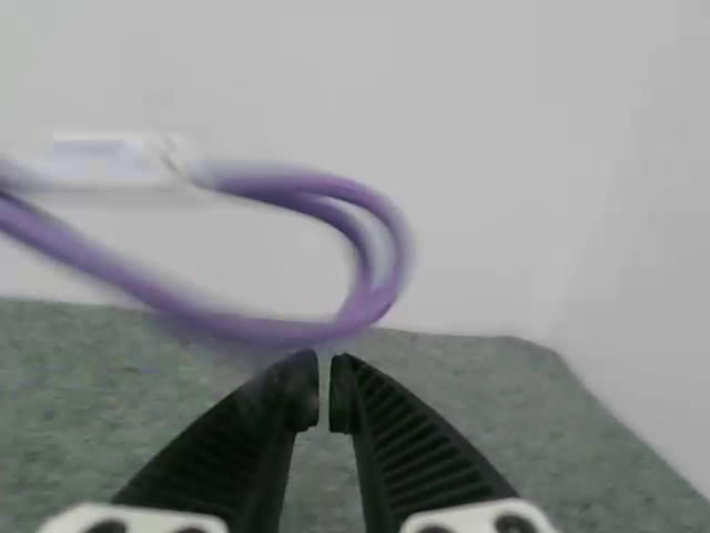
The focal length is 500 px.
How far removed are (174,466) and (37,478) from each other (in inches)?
10.20

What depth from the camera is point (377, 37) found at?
17.23 inches

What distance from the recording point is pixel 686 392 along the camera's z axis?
0.478 meters

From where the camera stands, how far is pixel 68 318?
42.8 cm

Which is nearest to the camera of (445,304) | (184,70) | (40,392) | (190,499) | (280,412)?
(190,499)

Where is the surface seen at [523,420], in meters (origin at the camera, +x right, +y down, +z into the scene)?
(0.146, 0.143, 0.470)

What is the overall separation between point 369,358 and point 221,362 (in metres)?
0.147

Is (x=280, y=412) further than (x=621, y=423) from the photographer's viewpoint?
No

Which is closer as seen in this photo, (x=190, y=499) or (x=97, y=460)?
(x=190, y=499)

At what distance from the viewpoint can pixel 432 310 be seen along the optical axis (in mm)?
581

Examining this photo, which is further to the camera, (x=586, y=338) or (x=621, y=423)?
(x=586, y=338)

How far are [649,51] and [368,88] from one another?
321mm

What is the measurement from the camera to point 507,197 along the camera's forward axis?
1.811ft

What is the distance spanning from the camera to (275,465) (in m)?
0.093

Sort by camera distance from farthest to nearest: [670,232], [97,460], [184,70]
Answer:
[670,232] > [184,70] > [97,460]

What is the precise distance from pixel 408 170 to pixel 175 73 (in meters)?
0.225

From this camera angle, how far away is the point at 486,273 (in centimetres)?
58.5

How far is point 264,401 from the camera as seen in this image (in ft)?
0.343

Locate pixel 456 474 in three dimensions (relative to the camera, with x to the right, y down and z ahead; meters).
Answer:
(0.015, 0.035, 0.086)

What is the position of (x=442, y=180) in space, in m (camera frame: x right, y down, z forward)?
(0.078, -0.090, 0.515)

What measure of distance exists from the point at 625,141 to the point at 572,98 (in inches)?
3.49

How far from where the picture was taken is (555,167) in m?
0.558

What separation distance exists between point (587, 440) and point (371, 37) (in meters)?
0.414
